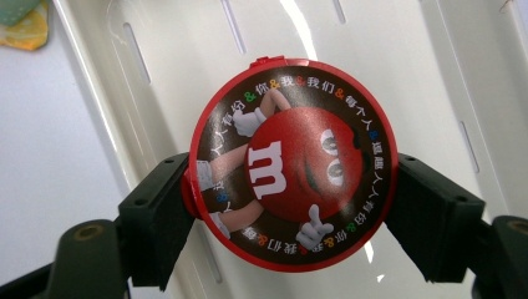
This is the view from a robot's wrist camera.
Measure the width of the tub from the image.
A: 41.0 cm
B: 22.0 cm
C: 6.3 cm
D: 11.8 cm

C

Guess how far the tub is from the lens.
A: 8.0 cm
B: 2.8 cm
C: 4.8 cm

A

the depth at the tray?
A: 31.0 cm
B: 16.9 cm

B

